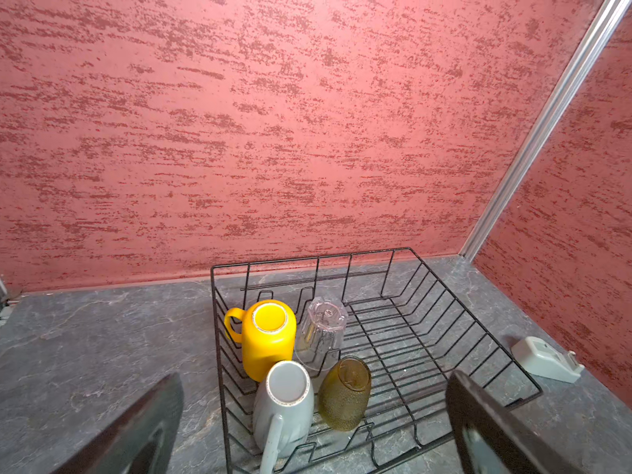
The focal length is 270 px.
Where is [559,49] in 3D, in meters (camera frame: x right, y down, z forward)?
(0.555, -0.402, 0.609)

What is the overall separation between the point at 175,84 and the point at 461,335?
0.689 meters

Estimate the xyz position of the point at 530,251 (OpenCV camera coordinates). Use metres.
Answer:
(0.615, 0.039, 0.769)

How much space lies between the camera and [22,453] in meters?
0.316

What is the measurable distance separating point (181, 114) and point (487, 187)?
81.8 cm

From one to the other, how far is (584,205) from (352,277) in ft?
1.941

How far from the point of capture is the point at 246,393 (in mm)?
407

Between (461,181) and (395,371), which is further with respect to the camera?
(461,181)

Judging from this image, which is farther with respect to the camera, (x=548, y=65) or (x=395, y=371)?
(x=548, y=65)

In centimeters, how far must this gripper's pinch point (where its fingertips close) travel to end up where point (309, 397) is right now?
25.2

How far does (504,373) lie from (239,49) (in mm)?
753

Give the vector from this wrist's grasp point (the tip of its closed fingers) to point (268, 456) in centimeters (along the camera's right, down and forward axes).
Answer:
(-5.1, 17.5, 19.7)

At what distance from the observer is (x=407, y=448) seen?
410 mm

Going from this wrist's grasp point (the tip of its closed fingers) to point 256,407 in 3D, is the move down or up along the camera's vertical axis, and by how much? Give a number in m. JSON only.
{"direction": "down", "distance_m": 0.144}

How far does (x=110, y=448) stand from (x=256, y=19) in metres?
0.474

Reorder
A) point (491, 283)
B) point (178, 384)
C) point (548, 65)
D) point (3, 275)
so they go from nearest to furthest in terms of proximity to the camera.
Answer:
point (178, 384) → point (3, 275) → point (548, 65) → point (491, 283)

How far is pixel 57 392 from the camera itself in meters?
0.369

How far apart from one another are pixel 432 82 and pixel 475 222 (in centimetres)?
50.6

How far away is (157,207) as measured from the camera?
1.614 feet

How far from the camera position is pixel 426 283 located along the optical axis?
738mm

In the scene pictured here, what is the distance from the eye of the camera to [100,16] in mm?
332

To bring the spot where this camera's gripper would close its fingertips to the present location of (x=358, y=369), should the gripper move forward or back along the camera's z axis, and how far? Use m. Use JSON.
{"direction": "forward", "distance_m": 0.281}

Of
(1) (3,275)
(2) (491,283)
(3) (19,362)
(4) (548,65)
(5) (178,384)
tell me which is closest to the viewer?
(5) (178,384)

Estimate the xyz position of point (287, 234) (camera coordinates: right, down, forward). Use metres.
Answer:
(-0.068, -0.005, 0.631)

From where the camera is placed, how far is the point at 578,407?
531 millimetres

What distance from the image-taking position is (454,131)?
63.1 centimetres

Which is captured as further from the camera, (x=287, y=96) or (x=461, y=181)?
(x=461, y=181)
